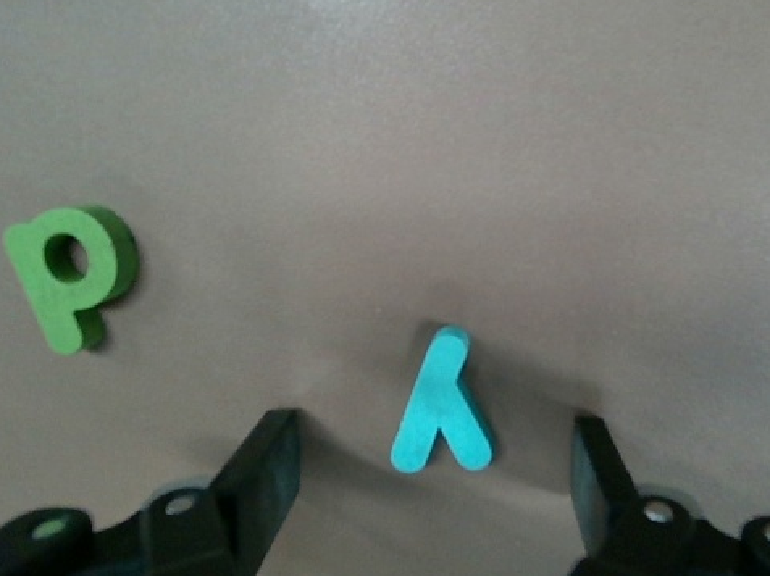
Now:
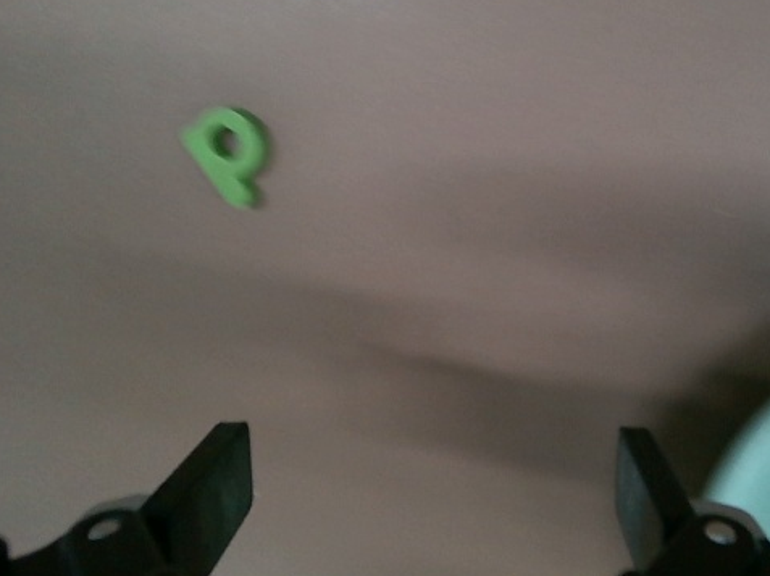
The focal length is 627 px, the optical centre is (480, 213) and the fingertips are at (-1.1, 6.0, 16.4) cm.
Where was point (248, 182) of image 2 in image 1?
[89, 316]
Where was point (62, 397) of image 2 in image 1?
out of view
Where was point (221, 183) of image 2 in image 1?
[49, 316]
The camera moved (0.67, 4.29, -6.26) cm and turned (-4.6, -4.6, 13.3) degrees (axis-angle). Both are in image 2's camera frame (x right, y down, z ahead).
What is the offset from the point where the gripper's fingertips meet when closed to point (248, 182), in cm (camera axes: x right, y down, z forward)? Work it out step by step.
In image 1: (89, 316)
Lens distortion: small
With the camera's turn undone = (89, 316) rotated by (4.6, 4.6, -13.3) degrees = (186, 338)
Disparity in y = 338 - 182 = 156 px
Pixels from centre = 338 - 213 = 125 px
Depth = (focal length · move down - pixels from centre · move ahead) / disparity = (627 · 4.29 - 125 · (-6.26)) / 156 = (2689.83 - (-782.5)) / 156 = 3472.33 / 156 = 22.3 cm
Right of the camera = (x - centre x) · depth / focal length = (248 - 480) · 22.3 / 627 = -8.3 cm
Down from the camera = (y - centre y) · depth / focal length = (182 - 213) · 22.3 / 627 = -1.1 cm
Offset = (right, down, depth) - fingertips = (-8.3, -1.1, 22.3) - (-1.1, 6.0, 16.4) = (-7.2, -7.1, 5.9) cm
Would the fingertips close on that exact spot? no
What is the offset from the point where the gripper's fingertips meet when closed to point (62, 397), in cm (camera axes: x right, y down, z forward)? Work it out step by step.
In image 1: out of view, so can't triangulate
Depth by eye ≈ 25.1 cm
Right of the camera ≈ -17.0 cm
Down from the camera ≈ 7.5 cm
Offset = (right, down, depth) - fingertips = (-17.0, 7.5, 25.1) - (-1.1, 6.0, 16.4) = (-15.9, 1.5, 8.7) cm
Would the fingertips close on that exact spot? no
